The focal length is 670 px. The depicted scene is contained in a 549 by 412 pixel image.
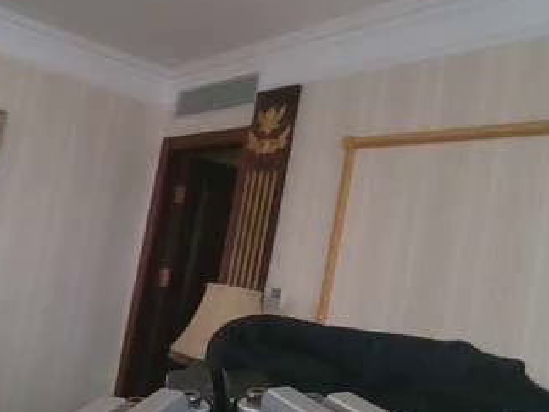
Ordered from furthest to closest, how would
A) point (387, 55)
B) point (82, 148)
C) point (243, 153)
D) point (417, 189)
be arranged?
point (82, 148)
point (243, 153)
point (387, 55)
point (417, 189)

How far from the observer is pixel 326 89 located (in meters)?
2.90

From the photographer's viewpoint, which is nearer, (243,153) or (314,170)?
(314,170)

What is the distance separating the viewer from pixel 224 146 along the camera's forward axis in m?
3.40

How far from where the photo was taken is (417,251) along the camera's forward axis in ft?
7.76

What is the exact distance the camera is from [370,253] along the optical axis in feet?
8.28

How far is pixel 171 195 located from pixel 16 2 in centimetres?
130.8

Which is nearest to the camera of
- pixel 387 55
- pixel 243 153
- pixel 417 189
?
pixel 417 189

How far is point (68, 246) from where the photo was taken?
11.598 feet

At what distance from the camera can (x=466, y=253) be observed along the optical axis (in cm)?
222.6

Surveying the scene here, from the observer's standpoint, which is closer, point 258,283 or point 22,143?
point 258,283

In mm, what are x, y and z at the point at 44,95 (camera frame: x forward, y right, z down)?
(3436, -1218, -588)

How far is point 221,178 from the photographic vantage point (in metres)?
3.69

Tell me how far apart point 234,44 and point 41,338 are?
183.6cm

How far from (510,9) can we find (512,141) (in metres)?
0.46

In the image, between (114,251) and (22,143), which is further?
(114,251)

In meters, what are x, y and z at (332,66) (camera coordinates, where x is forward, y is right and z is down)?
(2.897, 0.236, -0.583)

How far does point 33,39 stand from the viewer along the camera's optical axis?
3.38 metres

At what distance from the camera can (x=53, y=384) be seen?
11.419ft

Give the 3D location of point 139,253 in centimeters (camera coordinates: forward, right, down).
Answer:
(380.6, -78.2, 27.5)

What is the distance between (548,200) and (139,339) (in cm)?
233.6

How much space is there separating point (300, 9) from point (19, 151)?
1607 millimetres

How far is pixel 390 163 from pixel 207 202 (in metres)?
1.41
